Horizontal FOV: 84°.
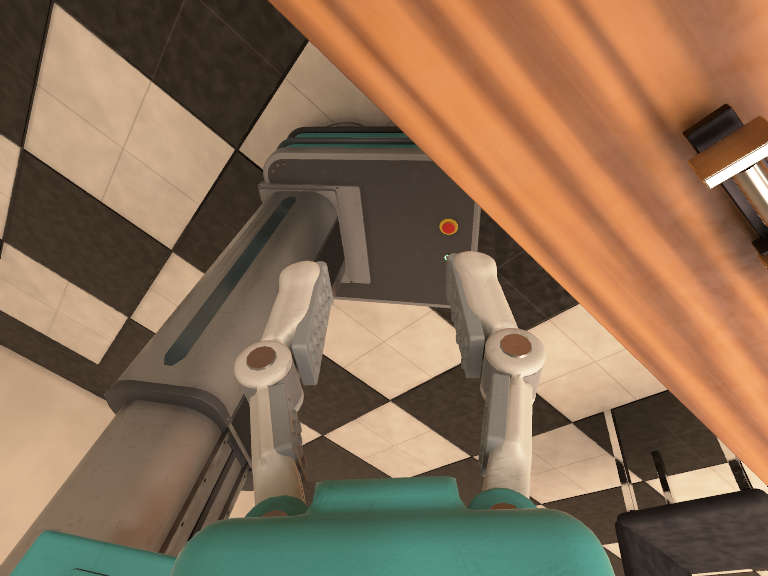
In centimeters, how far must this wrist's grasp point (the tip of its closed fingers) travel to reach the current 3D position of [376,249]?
107.3

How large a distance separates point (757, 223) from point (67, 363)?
3.09 meters

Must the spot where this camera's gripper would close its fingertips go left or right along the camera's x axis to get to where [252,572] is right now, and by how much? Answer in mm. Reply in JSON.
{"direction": "left", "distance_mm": 17}

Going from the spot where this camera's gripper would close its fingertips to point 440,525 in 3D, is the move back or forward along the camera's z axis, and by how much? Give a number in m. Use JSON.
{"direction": "back", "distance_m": 0.065}

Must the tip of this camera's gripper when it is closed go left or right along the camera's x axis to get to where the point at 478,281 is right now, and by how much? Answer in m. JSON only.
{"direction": "right", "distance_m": 0.023}

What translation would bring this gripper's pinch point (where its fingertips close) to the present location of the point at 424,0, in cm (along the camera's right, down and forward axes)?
(3.2, -24.2, 23.1)

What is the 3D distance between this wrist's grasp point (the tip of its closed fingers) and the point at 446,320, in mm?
1589

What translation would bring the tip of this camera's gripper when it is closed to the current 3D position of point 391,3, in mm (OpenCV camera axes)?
(5, -243, 237)

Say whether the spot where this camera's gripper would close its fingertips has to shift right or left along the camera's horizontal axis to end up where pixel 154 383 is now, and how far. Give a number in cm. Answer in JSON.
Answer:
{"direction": "left", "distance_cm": 34.4}

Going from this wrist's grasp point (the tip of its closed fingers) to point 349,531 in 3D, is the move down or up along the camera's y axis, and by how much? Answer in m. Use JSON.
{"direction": "down", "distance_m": 0.028}

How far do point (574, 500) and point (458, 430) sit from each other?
0.87 meters

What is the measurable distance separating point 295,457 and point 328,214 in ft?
3.32

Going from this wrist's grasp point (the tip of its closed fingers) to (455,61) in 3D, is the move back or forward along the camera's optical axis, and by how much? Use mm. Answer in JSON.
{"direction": "forward", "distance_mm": 256}

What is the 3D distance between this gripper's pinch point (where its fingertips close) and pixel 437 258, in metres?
1.06

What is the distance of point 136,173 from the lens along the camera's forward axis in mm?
1502

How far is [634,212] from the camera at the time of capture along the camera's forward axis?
1.420 ft

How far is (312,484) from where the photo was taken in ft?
9.61

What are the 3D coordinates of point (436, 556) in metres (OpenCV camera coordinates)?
(0.006, 0.033, 0.051)

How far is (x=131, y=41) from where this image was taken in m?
1.21

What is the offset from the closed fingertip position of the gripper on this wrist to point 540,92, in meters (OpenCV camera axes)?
(0.139, -0.178, 0.259)
